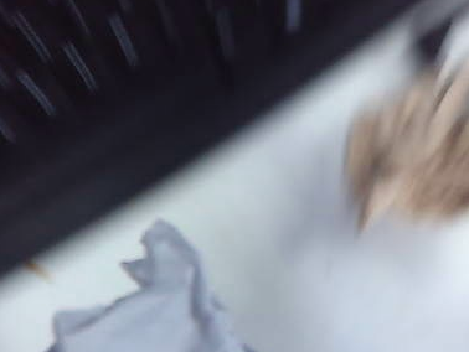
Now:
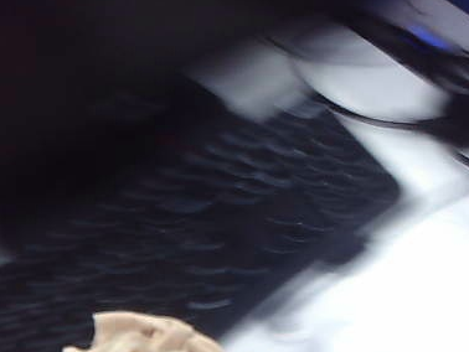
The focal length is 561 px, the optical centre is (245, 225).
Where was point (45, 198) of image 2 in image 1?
out of view
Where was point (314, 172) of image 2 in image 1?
out of view
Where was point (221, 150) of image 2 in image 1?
out of view
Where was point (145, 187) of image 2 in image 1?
out of view
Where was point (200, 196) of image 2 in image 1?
out of view
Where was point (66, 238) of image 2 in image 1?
out of view
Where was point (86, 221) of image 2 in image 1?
out of view
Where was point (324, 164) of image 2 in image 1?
out of view
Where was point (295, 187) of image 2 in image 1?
out of view
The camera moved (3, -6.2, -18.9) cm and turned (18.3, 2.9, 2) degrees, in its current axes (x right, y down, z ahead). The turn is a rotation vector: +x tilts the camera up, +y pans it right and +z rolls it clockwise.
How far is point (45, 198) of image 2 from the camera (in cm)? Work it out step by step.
Match in image 1: out of view, so can't triangulate
Estimated depth ≈ 47.2 cm
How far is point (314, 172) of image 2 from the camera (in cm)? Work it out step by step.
Match in image 1: out of view, so can't triangulate
Estimated depth ≈ 48.5 cm
